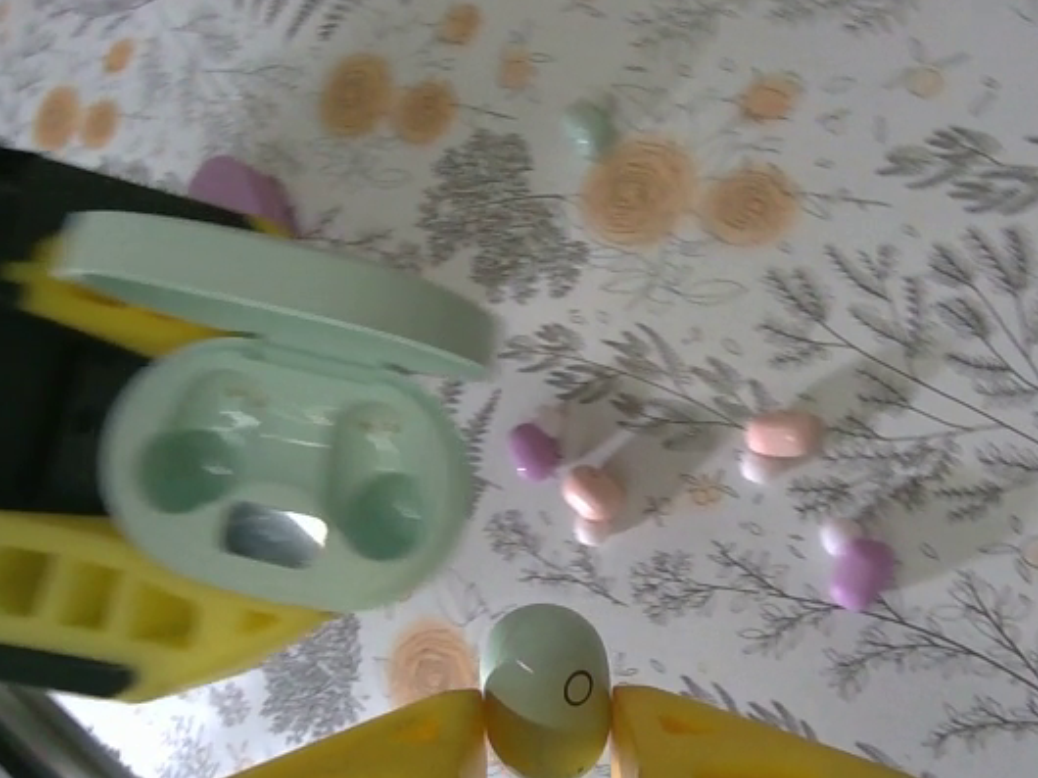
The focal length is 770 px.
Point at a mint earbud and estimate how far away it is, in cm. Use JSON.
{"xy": [590, 128], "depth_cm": 27.6}
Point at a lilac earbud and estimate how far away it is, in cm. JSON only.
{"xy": [533, 447], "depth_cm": 26.7}
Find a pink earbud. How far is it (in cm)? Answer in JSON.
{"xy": [592, 492], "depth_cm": 25.6}
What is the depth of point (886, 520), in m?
0.230
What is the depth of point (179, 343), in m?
0.130
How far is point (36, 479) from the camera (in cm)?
15.2
